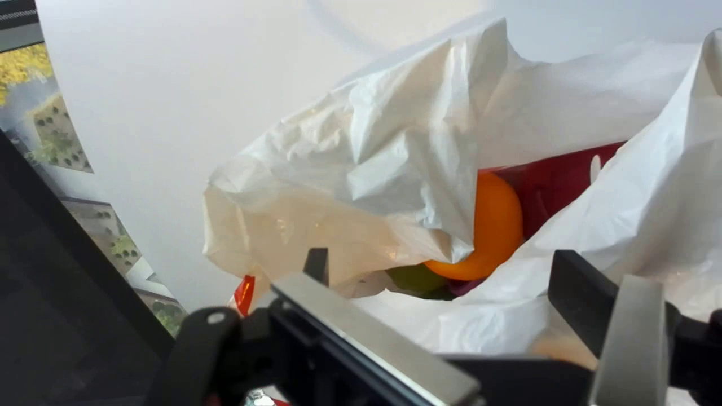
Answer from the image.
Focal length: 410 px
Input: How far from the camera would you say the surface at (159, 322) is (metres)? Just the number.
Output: 1.088
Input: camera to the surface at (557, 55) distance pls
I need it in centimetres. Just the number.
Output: 25.4
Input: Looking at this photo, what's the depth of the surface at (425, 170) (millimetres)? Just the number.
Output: 208
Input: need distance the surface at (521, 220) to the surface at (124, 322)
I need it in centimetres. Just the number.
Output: 107.1
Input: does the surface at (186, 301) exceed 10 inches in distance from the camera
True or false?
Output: true
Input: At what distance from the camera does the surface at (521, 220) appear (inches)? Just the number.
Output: 10.8
